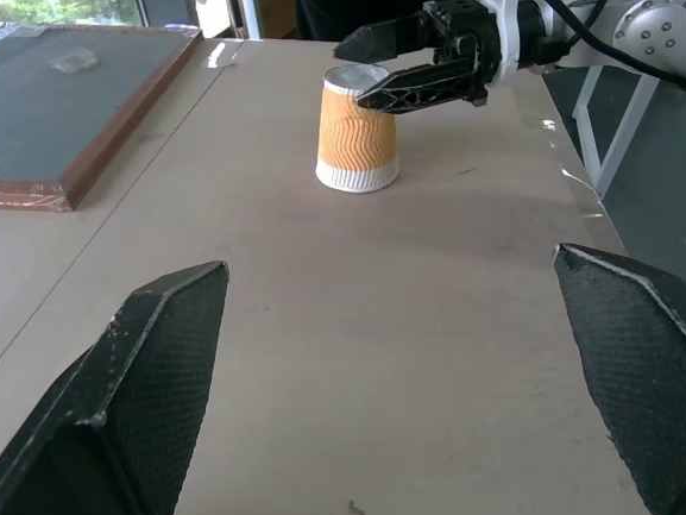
Find out if point (527, 466) is farther than 12 centimetres from the camera
Return a boolean.
Answer: true
Need the camera-distance difference: point (484, 296) minus point (76, 389). A rough figure will do.
Answer: around 24 centimetres
What depth would a depth sensor at the camera report for point (327, 75)? A rough figure will do.
Answer: around 35 centimetres
What distance separates point (158, 249) from the camera? A rough figure will do.
Answer: around 34 centimetres
Please determine how far apart point (527, 466) and point (484, 296) are. A rough figure will do.
Answer: around 11 centimetres
Distance of point (335, 409) from the lens? A rough figure will do.
Answer: around 25 centimetres
Quick one: depth of point (516, 445)? A rough figure will do.
Answer: around 23 centimetres
Estimate the real-world distance between point (335, 409) and point (158, 249). A rough figure will do.
Answer: around 18 centimetres
